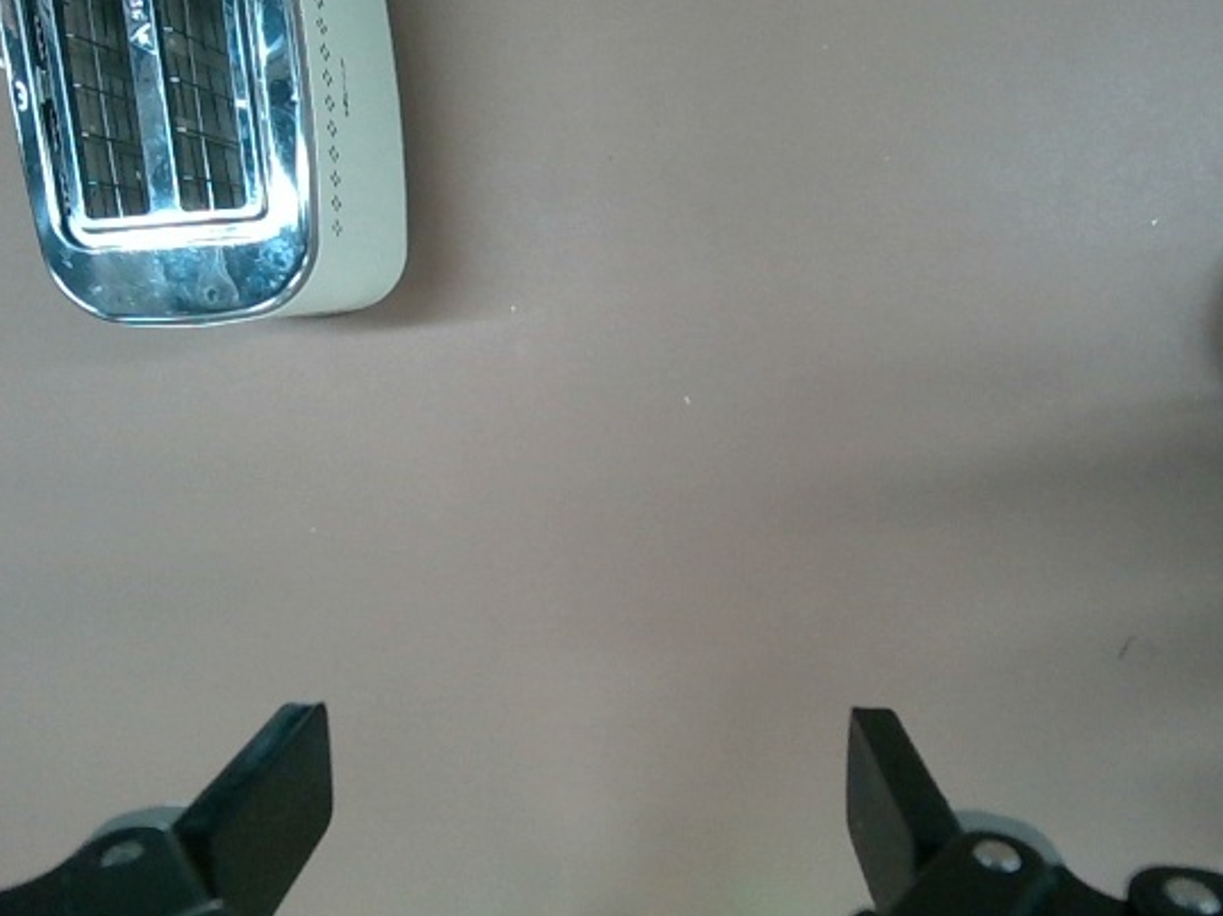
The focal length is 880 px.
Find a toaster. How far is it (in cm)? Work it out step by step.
Position in the image: (198, 48)
Opposite edges: (12, 107), (395, 70)
Span in the image = sqrt((395 - 12)^2 + (107 - 70)^2) = 385 px
True span: about 21.2 cm
Distance = focal length * true span / span in the image = 880 * 21.2 / 385 = 48.5 cm
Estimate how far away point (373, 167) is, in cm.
53.7
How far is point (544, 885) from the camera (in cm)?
69.1
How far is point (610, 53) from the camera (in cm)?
59.3
